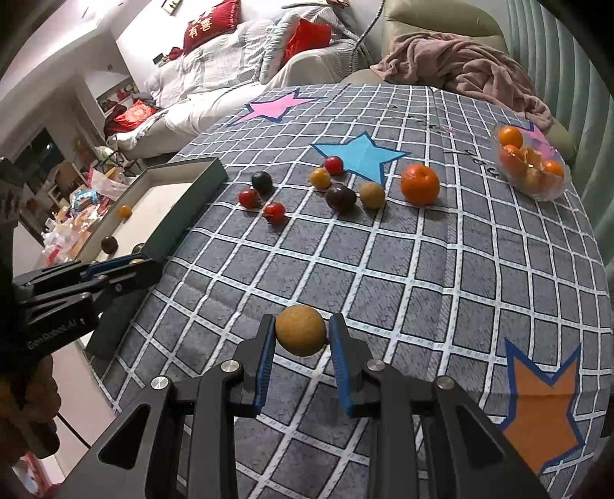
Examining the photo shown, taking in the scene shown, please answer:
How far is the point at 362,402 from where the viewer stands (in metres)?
0.06

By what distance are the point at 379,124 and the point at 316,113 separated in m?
0.13

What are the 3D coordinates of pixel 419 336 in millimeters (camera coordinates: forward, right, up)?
(139, 79, -50)

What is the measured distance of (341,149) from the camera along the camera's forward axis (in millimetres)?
284

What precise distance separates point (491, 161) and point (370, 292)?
0.27m

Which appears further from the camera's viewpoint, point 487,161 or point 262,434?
point 487,161

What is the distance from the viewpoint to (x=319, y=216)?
22.2 cm

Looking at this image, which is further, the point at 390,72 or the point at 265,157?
the point at 390,72

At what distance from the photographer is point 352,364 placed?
0.08 m

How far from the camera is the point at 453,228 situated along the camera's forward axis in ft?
0.58

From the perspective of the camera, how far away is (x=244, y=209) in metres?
0.26

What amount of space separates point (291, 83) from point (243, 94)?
0.37 metres

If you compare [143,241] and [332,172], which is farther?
[143,241]

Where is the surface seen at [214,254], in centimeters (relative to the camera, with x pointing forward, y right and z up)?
(22.6, -8.7, 0.8)

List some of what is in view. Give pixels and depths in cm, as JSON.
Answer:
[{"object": "cloth", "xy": [441, 276], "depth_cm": 15.8}]

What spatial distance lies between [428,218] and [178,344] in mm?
248

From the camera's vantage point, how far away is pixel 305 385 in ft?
0.46

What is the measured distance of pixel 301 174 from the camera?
26.7cm
